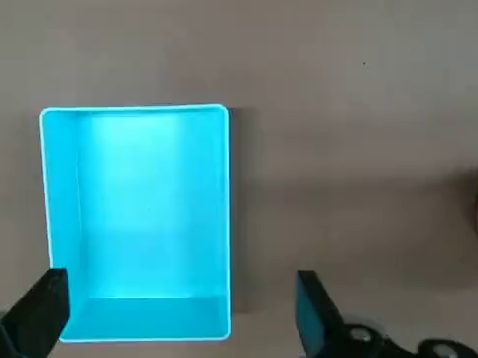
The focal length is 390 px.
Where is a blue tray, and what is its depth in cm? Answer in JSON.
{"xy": [136, 178], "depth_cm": 60.0}
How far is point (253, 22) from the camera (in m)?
0.571
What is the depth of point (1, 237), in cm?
61.4
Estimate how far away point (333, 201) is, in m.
0.604
